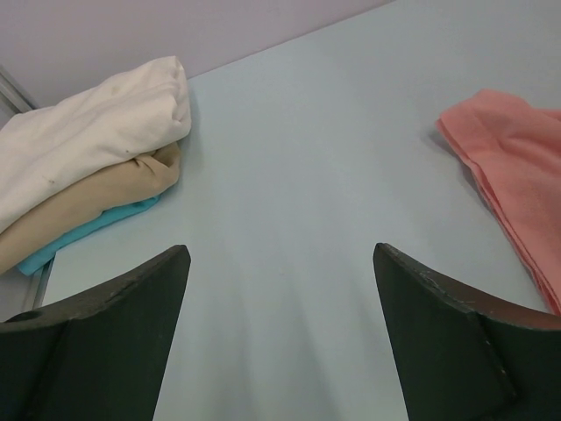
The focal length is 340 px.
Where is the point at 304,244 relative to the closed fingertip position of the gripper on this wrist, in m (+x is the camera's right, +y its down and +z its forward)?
(0.020, 0.009, 0.150)

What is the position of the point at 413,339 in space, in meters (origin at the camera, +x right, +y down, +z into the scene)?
(0.041, 0.040, 0.106)

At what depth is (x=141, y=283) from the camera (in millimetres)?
101

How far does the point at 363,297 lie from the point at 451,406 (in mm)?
176

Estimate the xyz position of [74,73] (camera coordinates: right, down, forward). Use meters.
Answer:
(-0.303, -0.203, 0.492)

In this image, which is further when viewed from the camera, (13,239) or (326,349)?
(13,239)

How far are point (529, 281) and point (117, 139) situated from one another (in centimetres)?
35.5

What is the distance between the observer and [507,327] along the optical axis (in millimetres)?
63

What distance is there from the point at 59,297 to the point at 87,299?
0.31 meters

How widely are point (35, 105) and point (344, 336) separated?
556mm

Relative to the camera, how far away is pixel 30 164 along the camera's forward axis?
1.114 ft

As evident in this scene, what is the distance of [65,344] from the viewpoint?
66mm

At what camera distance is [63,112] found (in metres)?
0.42

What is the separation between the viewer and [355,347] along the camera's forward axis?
0.24 m

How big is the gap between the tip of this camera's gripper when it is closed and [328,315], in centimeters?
12.7

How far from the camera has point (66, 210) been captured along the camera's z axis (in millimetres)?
337

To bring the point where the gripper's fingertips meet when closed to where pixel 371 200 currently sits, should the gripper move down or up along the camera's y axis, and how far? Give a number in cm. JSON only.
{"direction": "up", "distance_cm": 2.9}

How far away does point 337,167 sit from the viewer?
34.4 cm

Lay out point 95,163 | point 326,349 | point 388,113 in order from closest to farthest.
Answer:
1. point 326,349
2. point 95,163
3. point 388,113

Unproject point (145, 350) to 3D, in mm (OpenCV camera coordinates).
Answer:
(-42, 42, 104)

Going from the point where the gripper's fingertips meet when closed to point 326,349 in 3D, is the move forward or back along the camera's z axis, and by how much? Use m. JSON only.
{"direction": "forward", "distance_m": 0.093}

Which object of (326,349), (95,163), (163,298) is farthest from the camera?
(95,163)

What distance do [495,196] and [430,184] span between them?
5.1cm

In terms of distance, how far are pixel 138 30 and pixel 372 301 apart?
18.45 inches

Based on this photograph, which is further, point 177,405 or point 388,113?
point 388,113

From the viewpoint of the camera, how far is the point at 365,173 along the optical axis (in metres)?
0.33

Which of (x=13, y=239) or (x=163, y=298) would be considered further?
(x=13, y=239)
